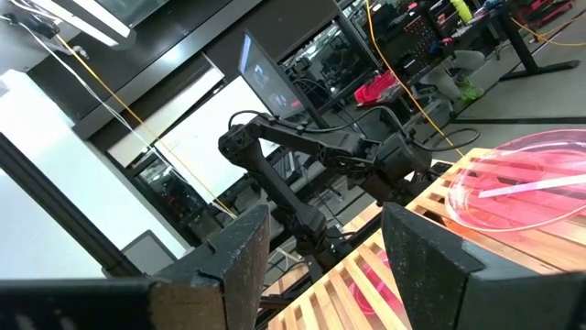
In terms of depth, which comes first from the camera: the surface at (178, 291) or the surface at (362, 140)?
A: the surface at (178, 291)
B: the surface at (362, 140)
A
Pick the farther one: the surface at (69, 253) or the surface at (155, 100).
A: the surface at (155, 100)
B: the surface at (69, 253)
A
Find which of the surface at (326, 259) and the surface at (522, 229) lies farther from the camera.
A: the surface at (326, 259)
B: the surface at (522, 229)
A
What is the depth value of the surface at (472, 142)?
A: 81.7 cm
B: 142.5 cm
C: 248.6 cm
C
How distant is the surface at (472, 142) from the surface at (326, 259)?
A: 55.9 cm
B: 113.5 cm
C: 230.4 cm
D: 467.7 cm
C
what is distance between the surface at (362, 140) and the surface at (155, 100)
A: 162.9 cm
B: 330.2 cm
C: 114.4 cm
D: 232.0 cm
B
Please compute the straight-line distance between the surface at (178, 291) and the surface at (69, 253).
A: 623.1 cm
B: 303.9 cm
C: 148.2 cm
B
